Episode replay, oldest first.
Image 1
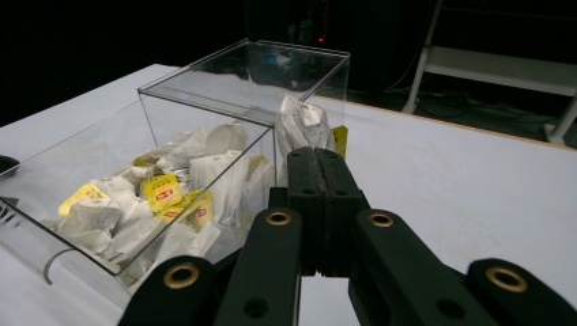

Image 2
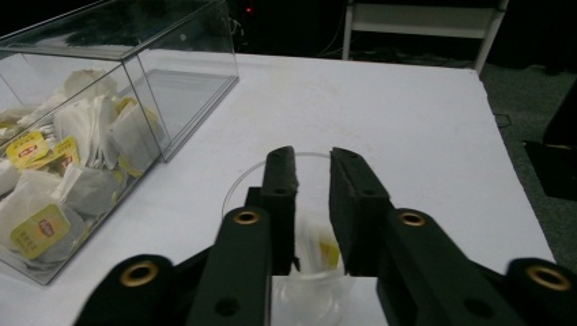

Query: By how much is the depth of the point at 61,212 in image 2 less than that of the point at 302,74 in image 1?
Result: 184 mm
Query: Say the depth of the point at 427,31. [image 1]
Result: 1548 mm
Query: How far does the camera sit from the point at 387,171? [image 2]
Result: 276 mm
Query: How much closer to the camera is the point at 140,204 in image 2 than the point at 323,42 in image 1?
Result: 1692 mm
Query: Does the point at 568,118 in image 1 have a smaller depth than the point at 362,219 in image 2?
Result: no
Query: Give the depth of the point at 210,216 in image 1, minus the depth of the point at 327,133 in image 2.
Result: -89 mm
